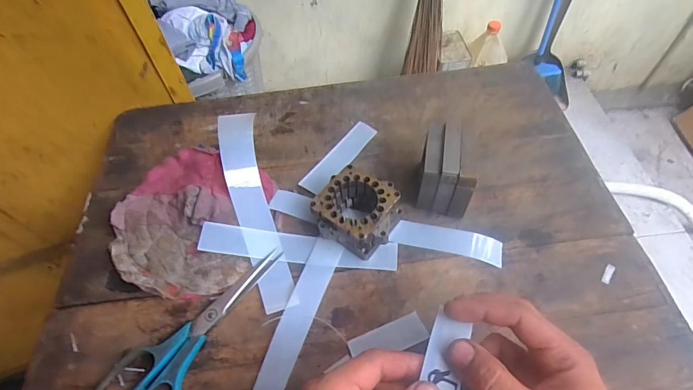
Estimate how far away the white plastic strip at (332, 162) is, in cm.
45.0
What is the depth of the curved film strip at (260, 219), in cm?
37.0
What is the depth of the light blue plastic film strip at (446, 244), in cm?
38.9
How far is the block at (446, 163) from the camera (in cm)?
39.5
